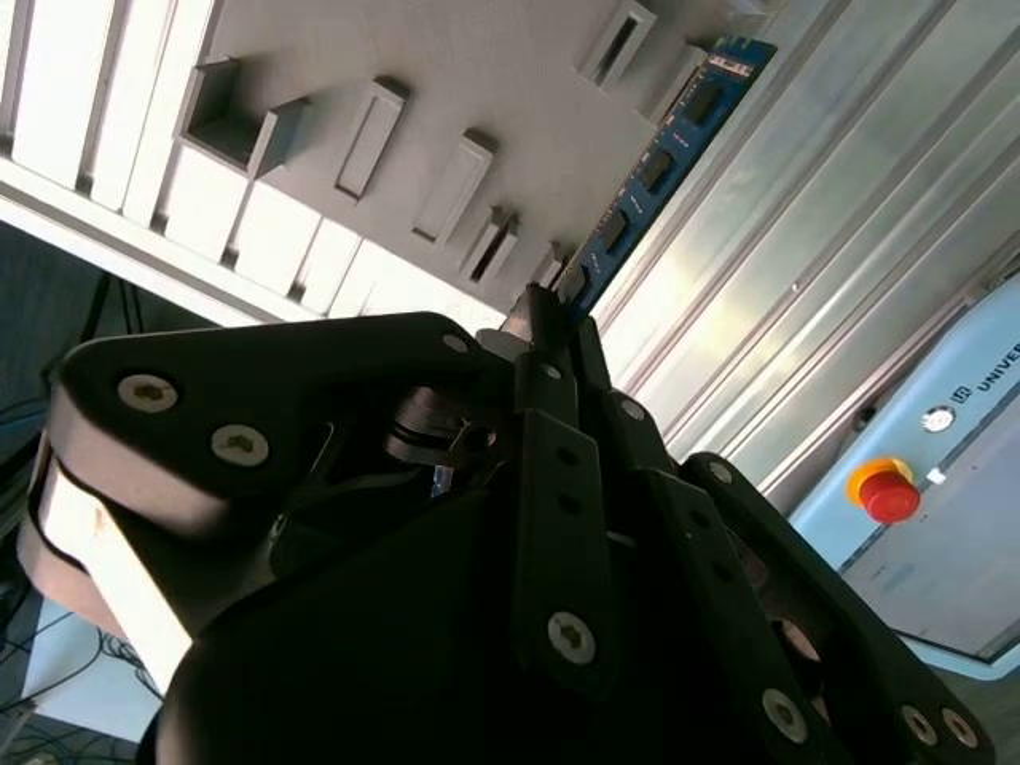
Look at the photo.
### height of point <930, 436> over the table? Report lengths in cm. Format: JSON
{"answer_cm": 3.8}

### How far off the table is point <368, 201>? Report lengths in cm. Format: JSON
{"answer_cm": 0.0}

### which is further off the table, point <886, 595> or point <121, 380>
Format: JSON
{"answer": "point <121, 380>"}

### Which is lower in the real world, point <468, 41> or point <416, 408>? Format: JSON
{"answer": "point <468, 41>"}

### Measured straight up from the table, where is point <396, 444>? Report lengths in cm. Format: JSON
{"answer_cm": 23.2}

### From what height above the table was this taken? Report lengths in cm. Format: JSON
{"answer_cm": 32.1}

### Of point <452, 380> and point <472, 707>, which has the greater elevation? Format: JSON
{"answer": "point <472, 707>"}

